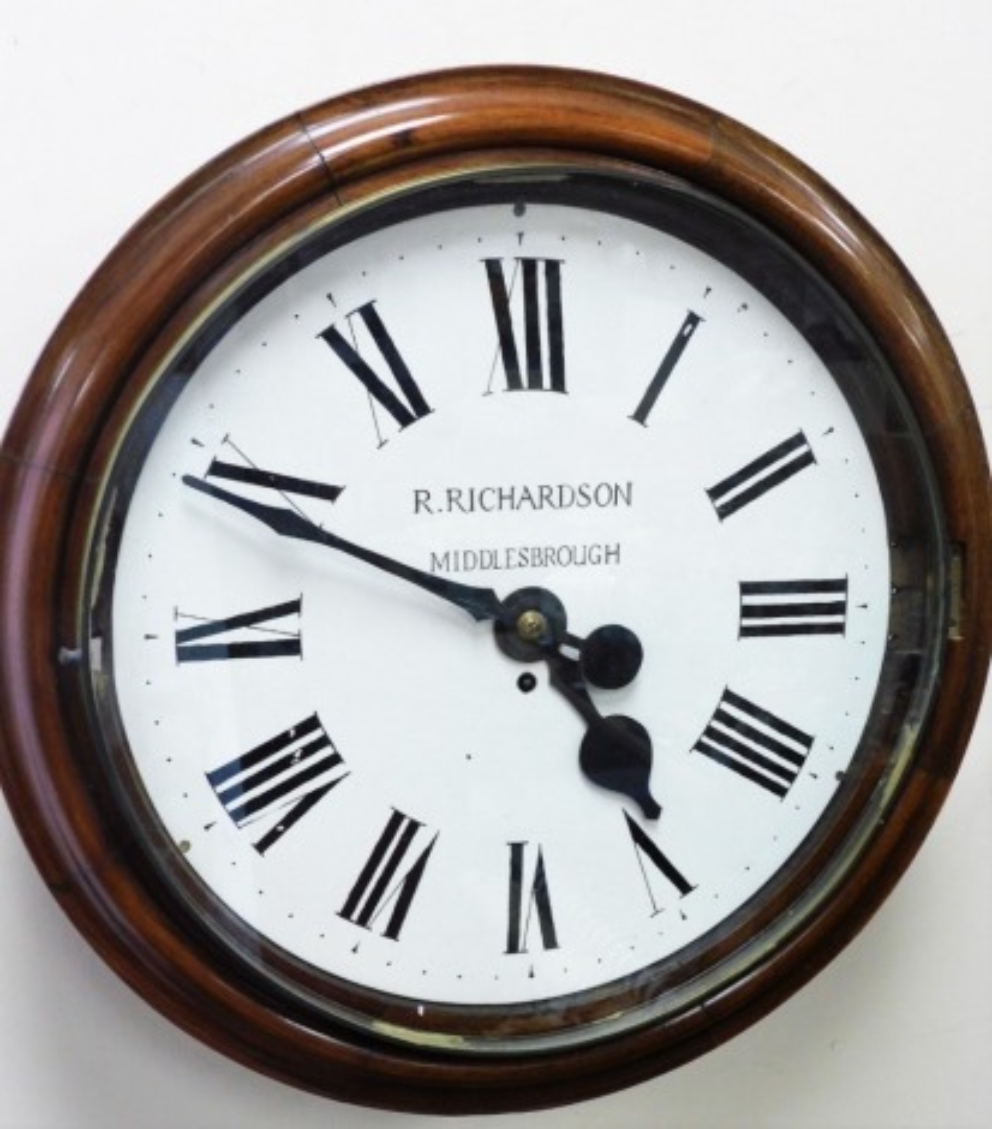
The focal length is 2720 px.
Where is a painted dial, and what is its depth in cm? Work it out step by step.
Pixel: (496, 596)
Edges: (359, 1022), (661, 193)
Size in pixels = sqrt((661 - 359)^2 + (1022 - 193)^2) = 882 px
Physical size ≈ 33.0 cm
Distance = focal length * physical size / size in pixels = 2720 * 33.0 / 882 = 101.8 cm
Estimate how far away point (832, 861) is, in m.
1.068
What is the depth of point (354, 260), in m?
0.979
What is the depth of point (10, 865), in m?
1.033
